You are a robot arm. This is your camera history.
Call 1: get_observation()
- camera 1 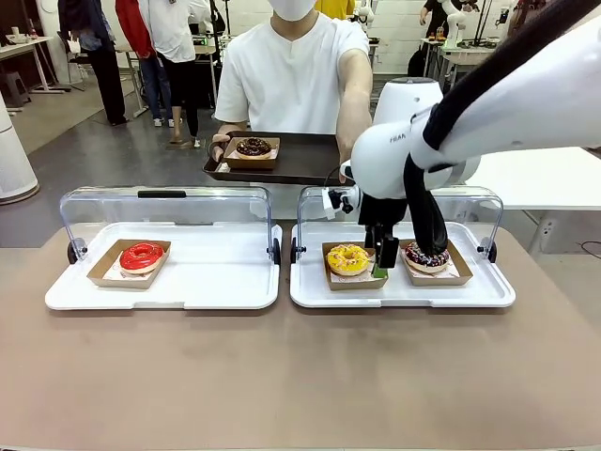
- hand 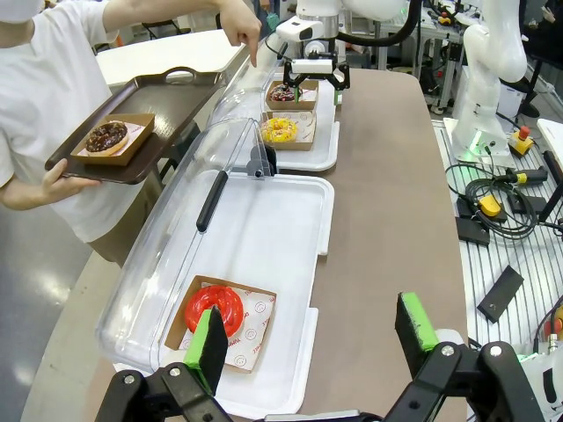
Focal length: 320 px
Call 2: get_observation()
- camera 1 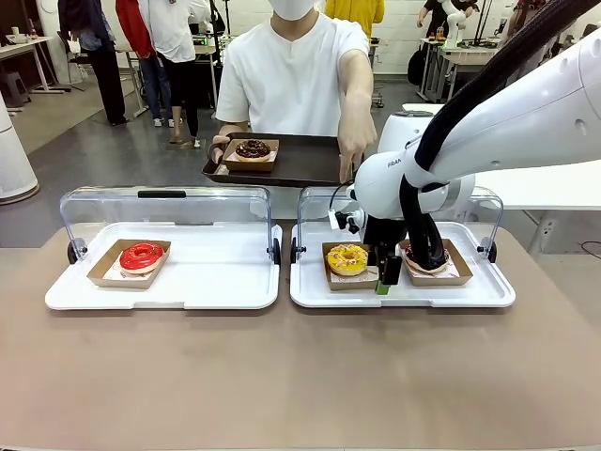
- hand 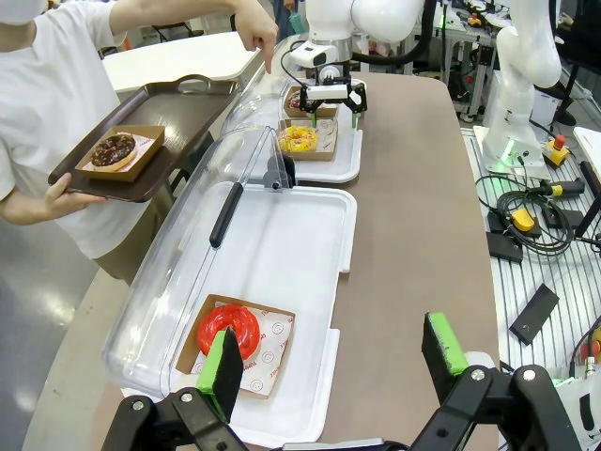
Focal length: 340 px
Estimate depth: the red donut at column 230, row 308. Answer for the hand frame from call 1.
465 mm.
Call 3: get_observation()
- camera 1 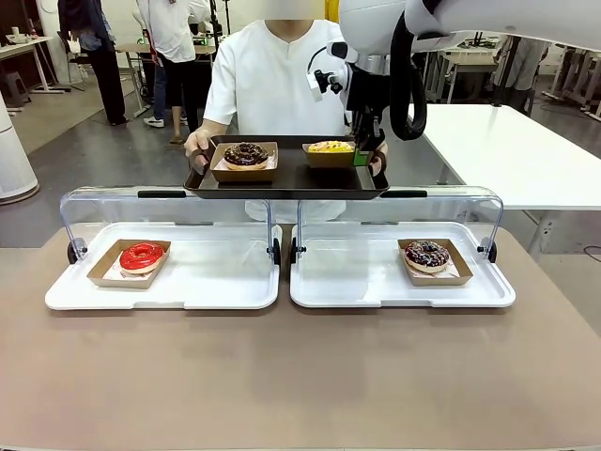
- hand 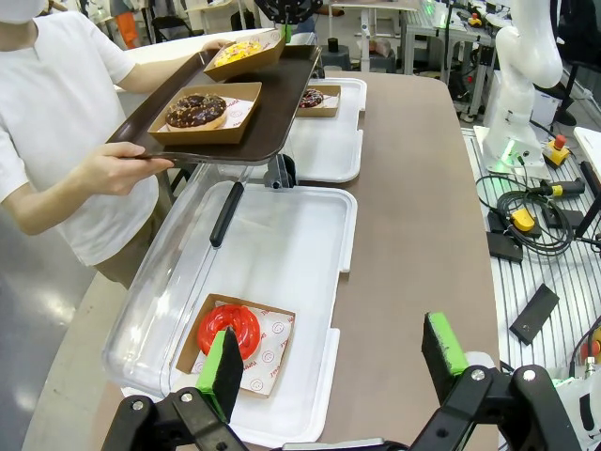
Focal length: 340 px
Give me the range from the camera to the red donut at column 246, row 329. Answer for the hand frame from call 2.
465 mm.
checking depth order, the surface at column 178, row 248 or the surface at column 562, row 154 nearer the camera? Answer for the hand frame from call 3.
The surface at column 178, row 248.
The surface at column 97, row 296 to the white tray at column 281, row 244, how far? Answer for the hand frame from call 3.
1495 mm.
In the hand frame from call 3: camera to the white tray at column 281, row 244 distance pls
588 mm.
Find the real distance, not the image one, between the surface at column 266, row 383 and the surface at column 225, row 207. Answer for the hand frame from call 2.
247 mm.
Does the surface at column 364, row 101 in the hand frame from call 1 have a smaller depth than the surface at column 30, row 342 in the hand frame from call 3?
Yes.
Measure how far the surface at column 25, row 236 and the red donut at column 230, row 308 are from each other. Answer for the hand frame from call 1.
2272 mm.
